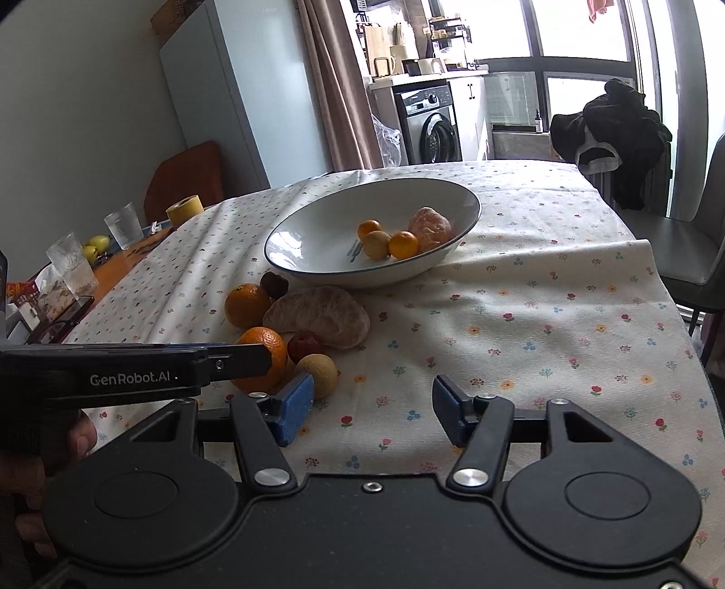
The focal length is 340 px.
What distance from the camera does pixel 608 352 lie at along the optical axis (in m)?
0.170

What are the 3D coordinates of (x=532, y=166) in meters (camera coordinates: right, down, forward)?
(0.255, -0.209, 0.466)

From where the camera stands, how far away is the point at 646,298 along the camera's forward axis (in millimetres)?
190

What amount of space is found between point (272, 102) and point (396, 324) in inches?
44.63

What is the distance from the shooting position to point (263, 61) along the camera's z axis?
942mm

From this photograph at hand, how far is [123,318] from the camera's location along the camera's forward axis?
13.93 inches

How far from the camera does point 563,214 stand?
0.317 m

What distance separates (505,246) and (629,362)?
160 mm

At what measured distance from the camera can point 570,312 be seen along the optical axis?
0.203 meters

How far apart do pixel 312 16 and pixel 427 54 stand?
1.797m

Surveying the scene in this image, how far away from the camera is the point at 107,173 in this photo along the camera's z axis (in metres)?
1.010

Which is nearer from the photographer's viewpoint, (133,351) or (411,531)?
(411,531)

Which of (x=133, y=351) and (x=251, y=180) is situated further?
(x=251, y=180)

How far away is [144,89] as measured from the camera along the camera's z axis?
1012 mm

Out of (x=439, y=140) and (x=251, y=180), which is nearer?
(x=251, y=180)

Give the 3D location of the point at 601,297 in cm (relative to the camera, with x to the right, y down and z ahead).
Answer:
(16.8, 0.0, 20.7)

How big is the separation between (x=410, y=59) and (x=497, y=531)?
2432mm

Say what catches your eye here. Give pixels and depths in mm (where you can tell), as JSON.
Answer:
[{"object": "yellow tape roll", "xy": [183, 209], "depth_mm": 610}, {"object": "tan round fruit", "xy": [319, 373]}]
